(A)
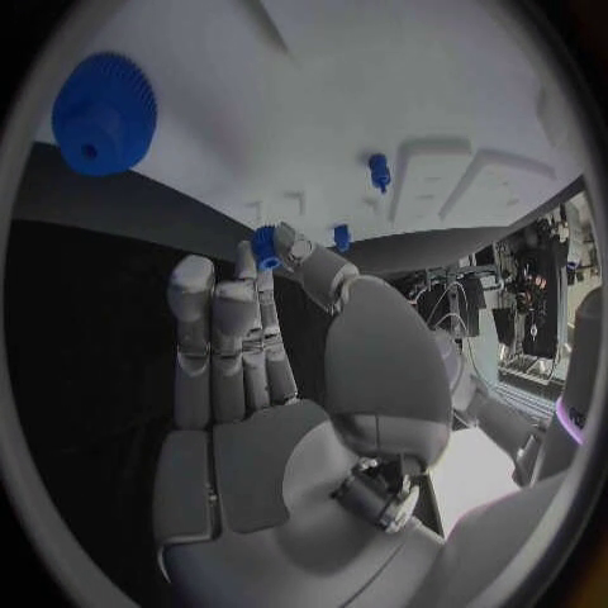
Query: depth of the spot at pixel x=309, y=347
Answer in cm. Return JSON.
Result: {"estimate_cm": 180.6}
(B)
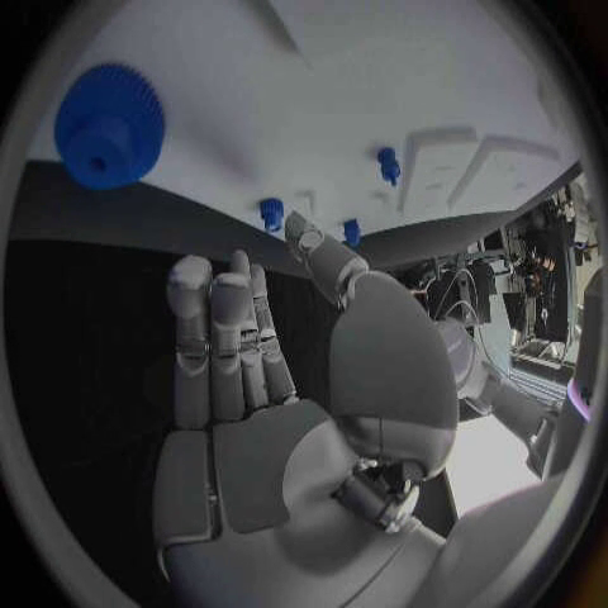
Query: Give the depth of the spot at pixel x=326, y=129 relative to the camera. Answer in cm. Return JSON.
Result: {"estimate_cm": 7.9}
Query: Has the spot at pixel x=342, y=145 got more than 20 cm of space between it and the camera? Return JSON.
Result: {"estimate": false}
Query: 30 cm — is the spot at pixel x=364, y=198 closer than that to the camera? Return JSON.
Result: {"estimate": true}
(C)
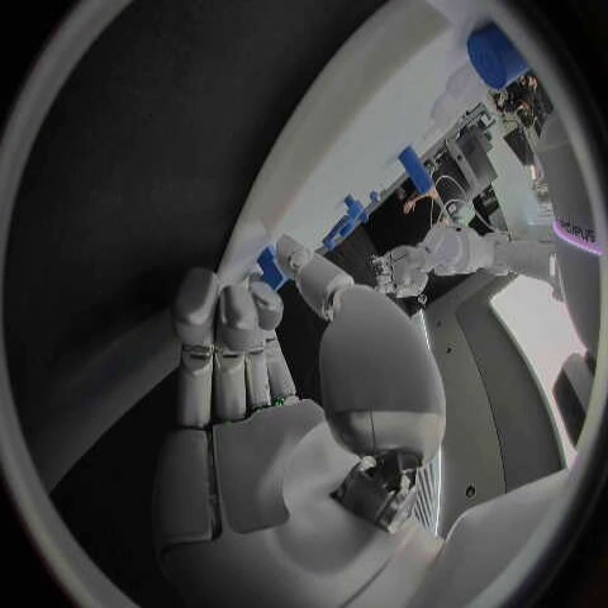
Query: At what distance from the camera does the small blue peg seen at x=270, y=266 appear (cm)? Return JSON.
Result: {"estimate_cm": 12.5}
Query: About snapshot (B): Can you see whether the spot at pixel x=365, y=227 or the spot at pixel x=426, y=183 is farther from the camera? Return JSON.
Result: {"estimate": "spot at pixel x=365, y=227"}
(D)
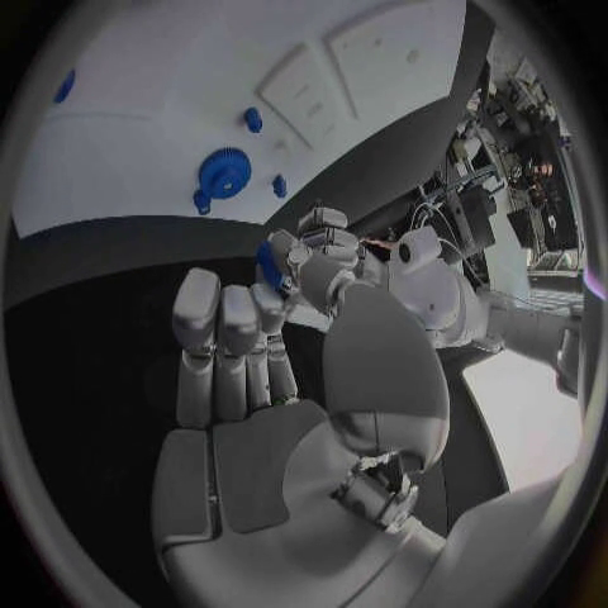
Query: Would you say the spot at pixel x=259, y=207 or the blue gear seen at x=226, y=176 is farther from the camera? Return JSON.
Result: {"estimate": "spot at pixel x=259, y=207"}
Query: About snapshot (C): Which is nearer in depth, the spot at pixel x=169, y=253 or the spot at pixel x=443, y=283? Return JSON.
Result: {"estimate": "spot at pixel x=169, y=253"}
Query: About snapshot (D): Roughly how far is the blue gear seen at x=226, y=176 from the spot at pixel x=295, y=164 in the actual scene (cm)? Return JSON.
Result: {"estimate_cm": 10.5}
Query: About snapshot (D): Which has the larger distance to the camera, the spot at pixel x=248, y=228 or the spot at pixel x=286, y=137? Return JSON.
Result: {"estimate": "spot at pixel x=248, y=228"}
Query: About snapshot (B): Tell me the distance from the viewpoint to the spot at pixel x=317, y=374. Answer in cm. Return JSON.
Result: {"estimate_cm": 161.6}
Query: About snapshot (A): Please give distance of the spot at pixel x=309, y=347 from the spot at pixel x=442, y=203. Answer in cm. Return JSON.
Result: {"estimate_cm": 174.1}
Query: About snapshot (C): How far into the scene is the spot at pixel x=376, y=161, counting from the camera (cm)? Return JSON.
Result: {"estimate_cm": 9.6}
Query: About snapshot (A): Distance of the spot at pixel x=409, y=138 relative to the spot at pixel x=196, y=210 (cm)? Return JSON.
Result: {"estimate_cm": 18.8}
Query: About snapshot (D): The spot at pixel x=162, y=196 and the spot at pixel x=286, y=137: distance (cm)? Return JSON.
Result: {"estimate_cm": 15.3}
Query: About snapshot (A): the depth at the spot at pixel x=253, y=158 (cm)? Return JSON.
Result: {"estimate_cm": 9.6}
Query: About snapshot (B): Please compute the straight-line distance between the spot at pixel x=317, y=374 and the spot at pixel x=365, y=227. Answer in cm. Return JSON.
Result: {"estimate_cm": 153.6}
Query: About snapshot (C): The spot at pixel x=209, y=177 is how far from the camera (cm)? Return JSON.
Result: {"estimate_cm": 5.1}
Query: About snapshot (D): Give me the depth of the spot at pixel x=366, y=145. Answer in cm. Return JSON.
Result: {"estimate_cm": 22.4}
